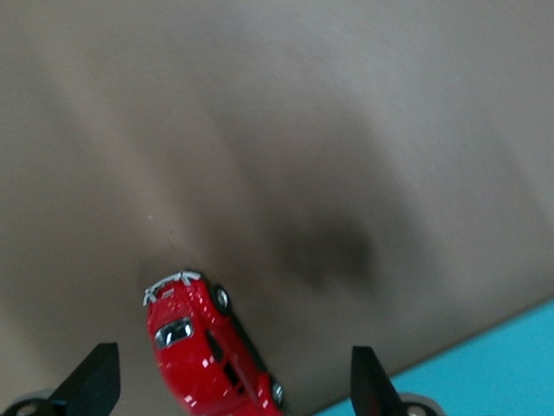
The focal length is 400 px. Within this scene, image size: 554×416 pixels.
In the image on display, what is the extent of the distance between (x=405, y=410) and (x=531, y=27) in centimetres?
17.7

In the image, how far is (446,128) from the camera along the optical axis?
0.649 ft

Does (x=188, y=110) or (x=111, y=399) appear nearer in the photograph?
(x=111, y=399)

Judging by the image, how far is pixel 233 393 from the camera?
0.671ft

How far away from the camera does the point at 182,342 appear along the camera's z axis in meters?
0.201

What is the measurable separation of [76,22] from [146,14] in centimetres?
4.0

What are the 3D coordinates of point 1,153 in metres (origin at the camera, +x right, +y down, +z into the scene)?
(-0.164, -0.032, 0.229)

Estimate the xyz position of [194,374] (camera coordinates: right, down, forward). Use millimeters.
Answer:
(-42, 86, 200)

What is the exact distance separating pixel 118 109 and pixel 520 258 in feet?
0.752

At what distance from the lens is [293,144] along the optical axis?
0.683 feet

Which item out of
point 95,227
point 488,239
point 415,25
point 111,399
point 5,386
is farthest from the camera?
point 5,386

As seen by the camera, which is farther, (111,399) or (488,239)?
(488,239)

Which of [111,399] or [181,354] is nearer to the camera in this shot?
[111,399]

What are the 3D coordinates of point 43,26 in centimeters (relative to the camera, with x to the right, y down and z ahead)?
(-12.6, -9.8, 20.8)

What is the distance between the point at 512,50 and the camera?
18.6 centimetres

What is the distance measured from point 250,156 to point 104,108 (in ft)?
0.280

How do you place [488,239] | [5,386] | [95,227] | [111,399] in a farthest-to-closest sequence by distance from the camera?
[5,386] > [95,227] > [488,239] > [111,399]

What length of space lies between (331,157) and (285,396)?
15.1cm

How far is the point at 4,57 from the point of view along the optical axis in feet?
0.704

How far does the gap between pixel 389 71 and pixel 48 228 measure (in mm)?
215

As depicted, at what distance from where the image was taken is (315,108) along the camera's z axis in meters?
0.203

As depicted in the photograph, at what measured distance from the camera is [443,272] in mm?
215

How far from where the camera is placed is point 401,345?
0.228m
